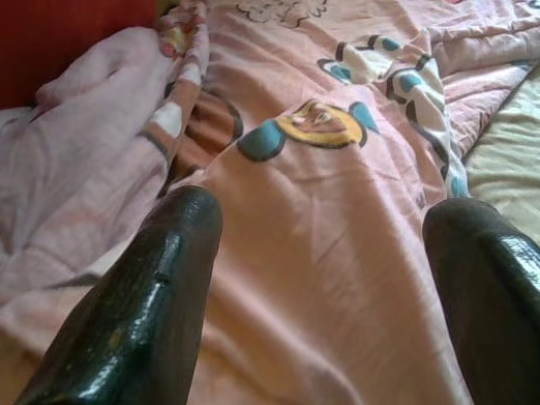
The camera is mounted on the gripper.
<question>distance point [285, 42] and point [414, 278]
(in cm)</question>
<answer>roughly 42.5 centimetres</answer>
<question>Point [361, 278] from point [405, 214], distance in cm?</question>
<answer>roughly 5.8 centimetres</answer>
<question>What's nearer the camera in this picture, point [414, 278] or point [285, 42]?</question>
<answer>point [414, 278]</answer>
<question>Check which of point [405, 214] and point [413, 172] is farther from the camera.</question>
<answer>point [413, 172]</answer>
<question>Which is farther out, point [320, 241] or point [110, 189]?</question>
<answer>point [110, 189]</answer>
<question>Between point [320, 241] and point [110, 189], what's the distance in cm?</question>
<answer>roughly 16.6 centimetres</answer>
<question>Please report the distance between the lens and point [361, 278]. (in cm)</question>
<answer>roughly 26.3 centimetres</answer>
